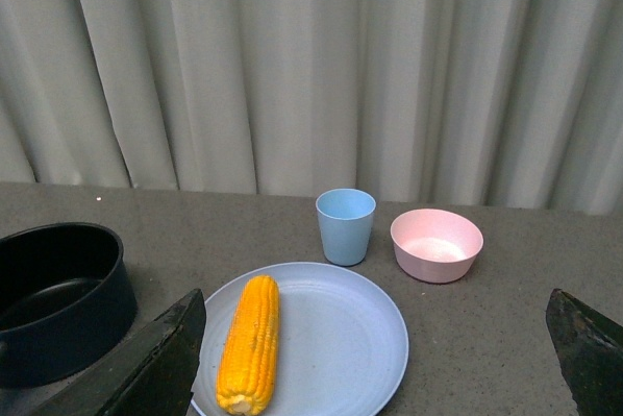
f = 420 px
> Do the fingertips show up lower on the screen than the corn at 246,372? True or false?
False.
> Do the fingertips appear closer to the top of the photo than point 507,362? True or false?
True.
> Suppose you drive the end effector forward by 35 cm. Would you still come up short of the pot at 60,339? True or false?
false
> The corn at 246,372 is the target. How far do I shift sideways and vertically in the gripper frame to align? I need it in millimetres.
Aligning the claw with the corn at 246,372 in the gripper's frame takes 84 mm left and 232 mm down.
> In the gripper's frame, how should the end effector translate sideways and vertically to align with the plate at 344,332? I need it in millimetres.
To center the plate at 344,332 on the tool axis, the gripper moves 2 mm right and 276 mm down.
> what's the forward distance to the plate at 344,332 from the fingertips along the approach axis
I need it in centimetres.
To be level with the plate at 344,332, the gripper must still advance 24.8 cm.
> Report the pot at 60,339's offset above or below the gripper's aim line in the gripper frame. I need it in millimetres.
The gripper's vertical error to the pot at 60,339, expressed in its own frame, is 231 mm down.
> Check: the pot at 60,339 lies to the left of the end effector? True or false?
true
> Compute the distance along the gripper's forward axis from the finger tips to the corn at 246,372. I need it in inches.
In the gripper's forward direction, the gap from the tips to the corn at 246,372 measures 6.3 in.
